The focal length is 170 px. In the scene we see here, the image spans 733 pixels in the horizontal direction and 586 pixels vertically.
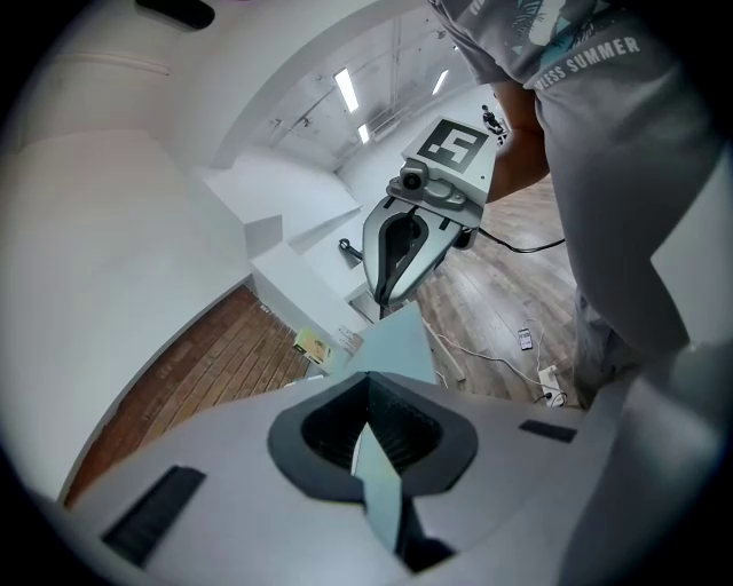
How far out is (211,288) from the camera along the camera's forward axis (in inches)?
26.07

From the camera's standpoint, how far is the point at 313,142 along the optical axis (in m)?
2.948

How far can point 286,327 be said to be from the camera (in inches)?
43.04

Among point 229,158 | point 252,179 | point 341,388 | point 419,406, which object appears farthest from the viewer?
point 252,179

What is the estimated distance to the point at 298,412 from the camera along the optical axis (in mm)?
61

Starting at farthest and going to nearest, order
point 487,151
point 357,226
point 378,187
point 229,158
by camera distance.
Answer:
point 378,187 → point 357,226 → point 229,158 → point 487,151

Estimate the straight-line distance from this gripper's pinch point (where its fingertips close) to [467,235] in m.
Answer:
0.167

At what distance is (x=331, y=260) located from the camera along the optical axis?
2131 millimetres

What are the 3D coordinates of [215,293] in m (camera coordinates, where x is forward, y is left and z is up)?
(0.674, 0.738, -0.015)

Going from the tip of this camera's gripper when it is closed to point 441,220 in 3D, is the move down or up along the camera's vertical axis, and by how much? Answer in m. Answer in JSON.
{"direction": "up", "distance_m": 0.121}

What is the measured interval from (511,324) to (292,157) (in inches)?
173.68

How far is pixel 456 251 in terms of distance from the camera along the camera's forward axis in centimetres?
232.0

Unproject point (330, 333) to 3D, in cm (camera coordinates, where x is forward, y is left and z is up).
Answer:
(111.3, 25.1, -28.8)

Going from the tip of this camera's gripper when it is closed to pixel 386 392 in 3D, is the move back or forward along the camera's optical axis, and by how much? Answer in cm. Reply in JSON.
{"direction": "back", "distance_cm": 2.3}

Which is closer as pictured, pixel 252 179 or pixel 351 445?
pixel 351 445

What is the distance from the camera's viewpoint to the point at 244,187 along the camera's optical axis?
0.906 metres

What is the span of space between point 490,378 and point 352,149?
20.284 feet

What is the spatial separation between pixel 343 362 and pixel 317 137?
14.171 ft

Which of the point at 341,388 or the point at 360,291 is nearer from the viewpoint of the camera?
the point at 341,388

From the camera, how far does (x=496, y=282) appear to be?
141.8 cm

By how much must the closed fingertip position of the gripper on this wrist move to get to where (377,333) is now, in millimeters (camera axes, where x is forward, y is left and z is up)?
(727, -38, -161)

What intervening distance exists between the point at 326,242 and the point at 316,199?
2.739 feet

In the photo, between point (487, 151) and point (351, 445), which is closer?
point (351, 445)

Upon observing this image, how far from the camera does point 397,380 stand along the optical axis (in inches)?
3.76

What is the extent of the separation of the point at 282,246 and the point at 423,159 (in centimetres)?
128.5

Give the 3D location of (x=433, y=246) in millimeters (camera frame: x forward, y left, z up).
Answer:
(145, -58, 39)

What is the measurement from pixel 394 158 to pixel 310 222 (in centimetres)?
421.7
